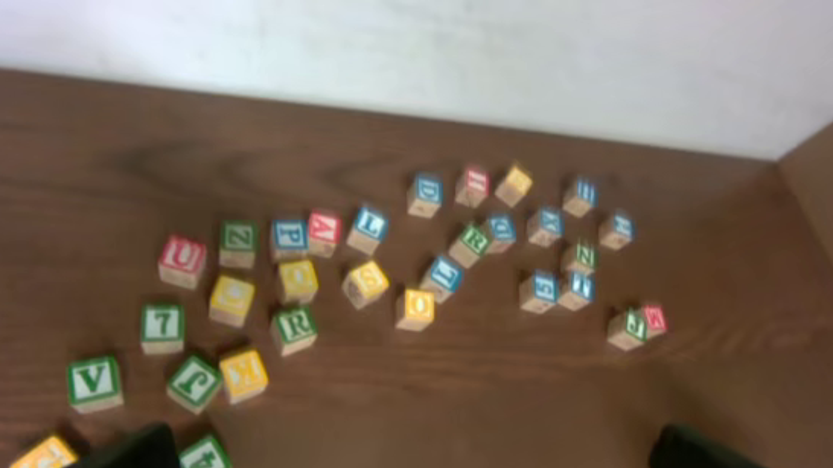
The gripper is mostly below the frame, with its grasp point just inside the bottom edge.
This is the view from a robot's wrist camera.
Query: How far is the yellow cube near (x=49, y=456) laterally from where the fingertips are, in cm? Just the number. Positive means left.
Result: +24.0
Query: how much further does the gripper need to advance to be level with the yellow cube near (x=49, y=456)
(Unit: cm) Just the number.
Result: 16.8
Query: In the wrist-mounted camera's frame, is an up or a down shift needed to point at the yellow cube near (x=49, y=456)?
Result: down
